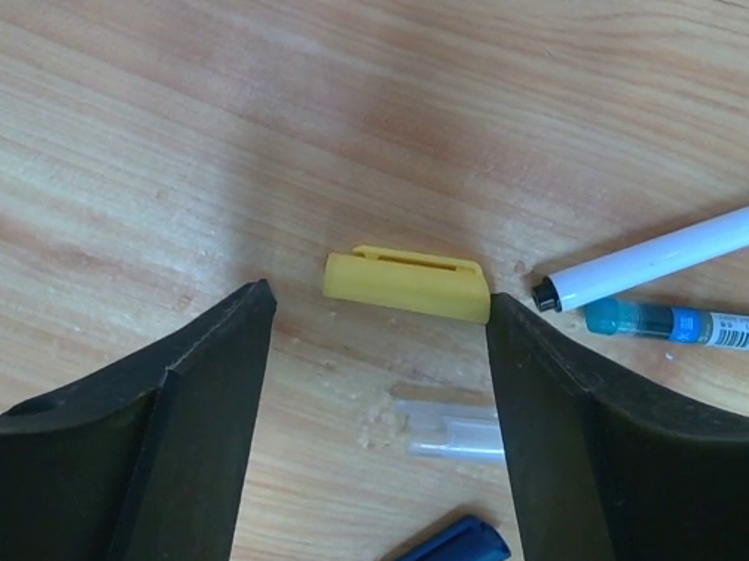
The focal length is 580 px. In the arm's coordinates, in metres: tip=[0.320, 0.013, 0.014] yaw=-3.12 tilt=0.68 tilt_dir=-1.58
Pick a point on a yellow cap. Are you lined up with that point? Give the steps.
Yellow cap: at (406, 285)
Going straight down, the gripper lands at: (374, 298)
Offset right in the image ≈ 0.007 m
Offset up in the image ≈ 0.005 m
Image right, in the arm's axes = (cos(yaw), sin(yaw)) = (cos(-3.12), sin(-3.12)) = (-1.000, -0.022)
Image up, in the arm's axes = (-sin(yaw), cos(yaw)) = (0.022, -1.000)
Move = offset right * image right + offset up * image up = 0.007 * (-1.000, -0.022) + 0.005 * (0.022, -1.000) = (-0.007, -0.005) m
Goal = tip + move = (0.320, 0.013) + (-0.007, -0.005) = (0.313, 0.008) m
Length of the move = sqrt((-0.007)^2 + (-0.005)^2) = 0.009 m
Lined up (within 0.02 m)? 0.009 < 0.02, so yes
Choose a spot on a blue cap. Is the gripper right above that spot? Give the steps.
Blue cap: at (451, 551)
Going straight down, the gripper lands at: (374, 298)
Offset right in the image ≈ 0.023 m
Offset up in the image ≈ -0.076 m
Image right, in the arm's axes = (cos(yaw), sin(yaw)) = (cos(-3.12), sin(-3.12)) = (-1.000, -0.022)
Image up, in the arm's axes = (-sin(yaw), cos(yaw)) = (0.022, -1.000)
Move = offset right * image right + offset up * image up = 0.023 * (-1.000, -0.022) + (-0.076) * (0.022, -1.000) = (-0.025, 0.075) m
Goal = tip + move = (0.320, 0.013) + (-0.025, 0.075) = (0.295, 0.088) m
Length of the move = sqrt((-0.025)^2 + 0.075^2) = 0.079 m
Lined up (within 0.02 m)? 0.079 >= 0.02, so no
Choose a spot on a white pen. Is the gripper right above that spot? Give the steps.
White pen: at (696, 251)
Going straight down, the gripper lands at: (374, 298)
Offset right in the image ≈ 0.079 m
Offset up in the image ≈ 0.015 m
Image right, in the arm's axes = (cos(yaw), sin(yaw)) = (cos(-3.12), sin(-3.12)) = (-1.000, -0.022)
Image up, in the arm's axes = (-sin(yaw), cos(yaw)) = (0.022, -1.000)
Move = offset right * image right + offset up * image up = 0.079 * (-1.000, -0.022) + 0.015 * (0.022, -1.000) = (-0.079, -0.017) m
Goal = tip + move = (0.320, 0.013) + (-0.079, -0.017) = (0.241, -0.004) m
Length of the move = sqrt((-0.079)^2 + (-0.017)^2) = 0.081 m
Lined up (within 0.02 m)? 0.081 >= 0.02, so no
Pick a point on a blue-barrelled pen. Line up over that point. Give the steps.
Blue-barrelled pen: at (718, 328)
Going straight down, the gripper lands at: (374, 298)
Offset right in the image ≈ 0.088 m
Offset up in the image ≈ -0.006 m
Image right, in the arm's axes = (cos(yaw), sin(yaw)) = (cos(-3.12), sin(-3.12)) = (-1.000, -0.022)
Image up, in the arm's axes = (-sin(yaw), cos(yaw)) = (0.022, -1.000)
Move = offset right * image right + offset up * image up = 0.088 * (-1.000, -0.022) + (-0.006) * (0.022, -1.000) = (-0.088, 0.004) m
Goal = tip + move = (0.320, 0.013) + (-0.088, 0.004) = (0.232, 0.017) m
Length of the move = sqrt((-0.088)^2 + 0.004^2) = 0.088 m
Lined up before the move (within 0.02 m)? 0.088 >= 0.02, so no
